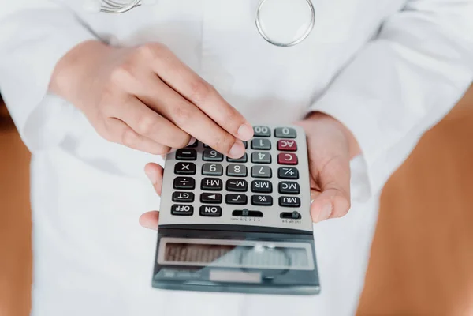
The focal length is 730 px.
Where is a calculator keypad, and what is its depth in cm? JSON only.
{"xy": [243, 182], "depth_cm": 49.3}
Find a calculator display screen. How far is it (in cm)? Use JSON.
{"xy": [236, 254], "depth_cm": 46.6}
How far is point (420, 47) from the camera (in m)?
0.546
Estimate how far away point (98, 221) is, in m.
0.583
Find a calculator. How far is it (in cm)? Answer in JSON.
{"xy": [239, 219], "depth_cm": 47.7}
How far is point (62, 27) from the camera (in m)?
0.512
